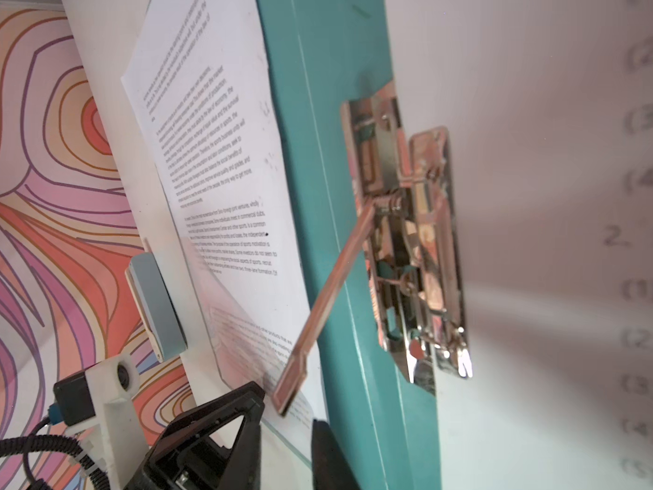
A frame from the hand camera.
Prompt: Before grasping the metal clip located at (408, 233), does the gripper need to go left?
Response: No.

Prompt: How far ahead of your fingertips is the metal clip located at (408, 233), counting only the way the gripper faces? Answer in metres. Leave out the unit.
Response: 0.026

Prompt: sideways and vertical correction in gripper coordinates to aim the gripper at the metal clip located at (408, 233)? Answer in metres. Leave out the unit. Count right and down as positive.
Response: (0.040, -0.052)

